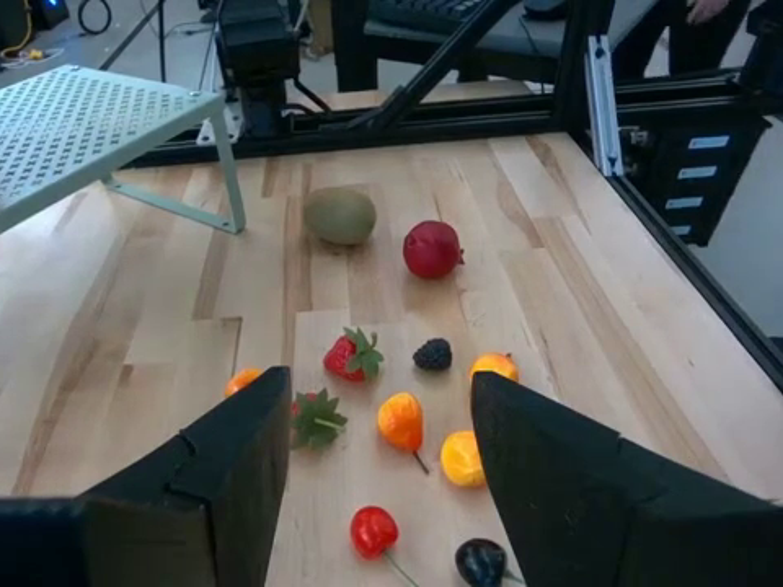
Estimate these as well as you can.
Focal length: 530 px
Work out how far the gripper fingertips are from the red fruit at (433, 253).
About 12.8 inches.
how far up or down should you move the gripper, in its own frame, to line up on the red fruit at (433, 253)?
2.2 inches down.
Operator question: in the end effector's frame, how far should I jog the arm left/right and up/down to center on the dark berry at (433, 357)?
2.2 inches right; 4.2 inches down.
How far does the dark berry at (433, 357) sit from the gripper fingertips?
About 10.3 inches.
